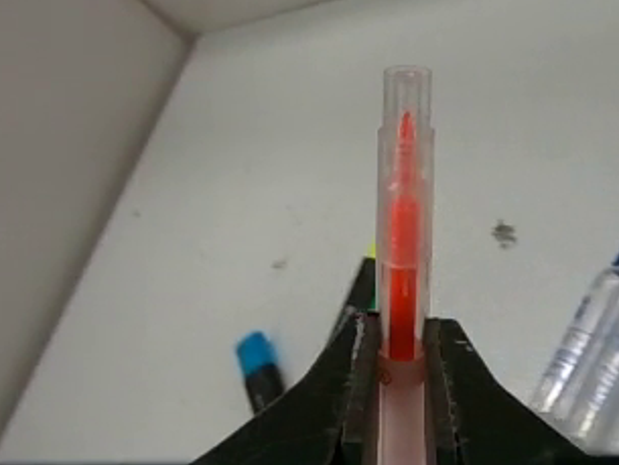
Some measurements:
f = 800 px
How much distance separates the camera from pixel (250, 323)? 62.0 cm.
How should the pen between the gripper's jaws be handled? It should be gripped gently around its barrel and kept steady so that it does not slip or crack.
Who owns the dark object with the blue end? The photo does not show who owns it, so this cannot be determined.
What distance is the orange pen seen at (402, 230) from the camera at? 13.7 cm.
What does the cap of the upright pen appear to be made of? The cap appears to be made of clear plastic.
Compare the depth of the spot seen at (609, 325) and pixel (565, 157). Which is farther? Pixel (565, 157).
